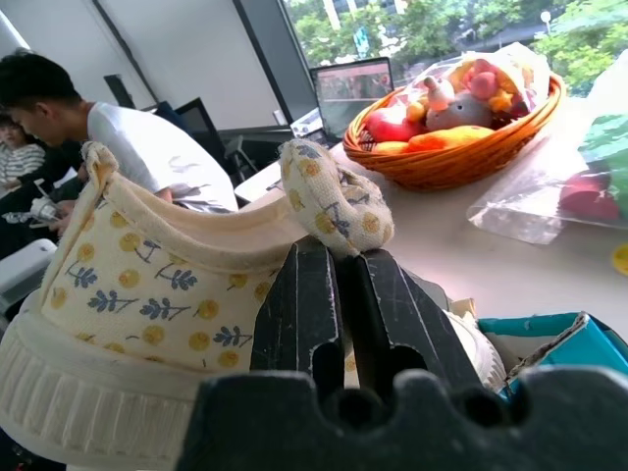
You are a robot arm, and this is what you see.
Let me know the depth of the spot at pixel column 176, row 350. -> Approximately 4.5 in.
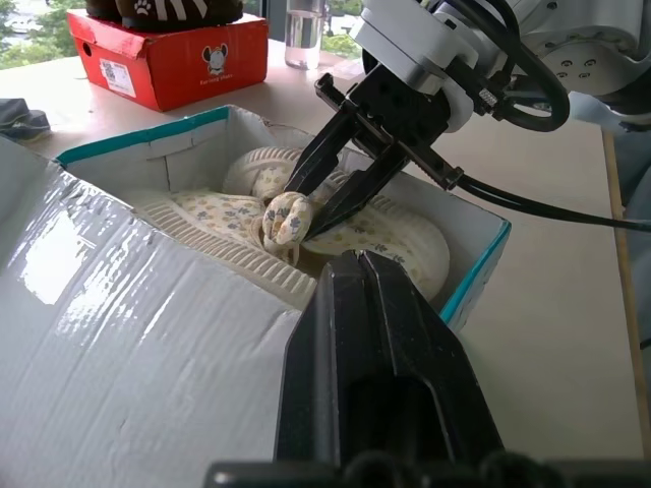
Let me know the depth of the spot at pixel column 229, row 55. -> Approximately 20.6 in.
